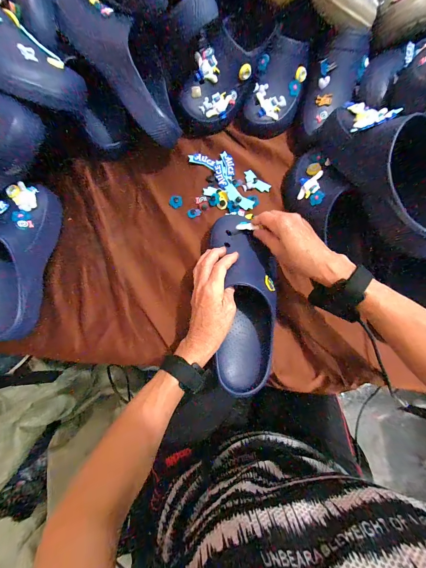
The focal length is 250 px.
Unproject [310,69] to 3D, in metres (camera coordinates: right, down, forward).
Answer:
(0.185, -0.405, 0.465)

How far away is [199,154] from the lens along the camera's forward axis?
1.681 ft

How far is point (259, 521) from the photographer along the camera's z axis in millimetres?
200

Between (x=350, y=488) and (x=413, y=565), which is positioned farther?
(x=350, y=488)

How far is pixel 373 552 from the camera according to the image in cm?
17.0

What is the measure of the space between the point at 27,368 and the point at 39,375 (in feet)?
0.140

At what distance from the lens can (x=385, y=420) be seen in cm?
94.4

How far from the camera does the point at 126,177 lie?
50.8cm

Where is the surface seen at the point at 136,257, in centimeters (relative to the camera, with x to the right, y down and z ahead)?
(-14.4, -4.9, 46.6)

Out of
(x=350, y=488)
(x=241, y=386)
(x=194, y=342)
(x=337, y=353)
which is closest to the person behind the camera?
(x=350, y=488)

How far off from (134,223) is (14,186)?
0.672ft

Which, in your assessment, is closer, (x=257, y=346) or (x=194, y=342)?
(x=194, y=342)

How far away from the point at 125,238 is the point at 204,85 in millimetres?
325

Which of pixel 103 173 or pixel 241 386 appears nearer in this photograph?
pixel 241 386

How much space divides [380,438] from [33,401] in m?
1.207

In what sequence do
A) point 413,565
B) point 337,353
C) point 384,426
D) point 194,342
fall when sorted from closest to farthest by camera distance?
point 413,565 → point 194,342 → point 337,353 → point 384,426

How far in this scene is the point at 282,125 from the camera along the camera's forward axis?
0.504m

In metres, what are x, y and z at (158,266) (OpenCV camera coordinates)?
(-0.101, -0.032, 0.461)

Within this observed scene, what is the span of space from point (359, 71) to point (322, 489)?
63.9 centimetres

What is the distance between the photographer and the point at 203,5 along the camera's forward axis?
0.379 meters

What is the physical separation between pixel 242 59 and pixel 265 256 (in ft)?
1.218

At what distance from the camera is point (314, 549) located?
0.181 metres

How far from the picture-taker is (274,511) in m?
0.208
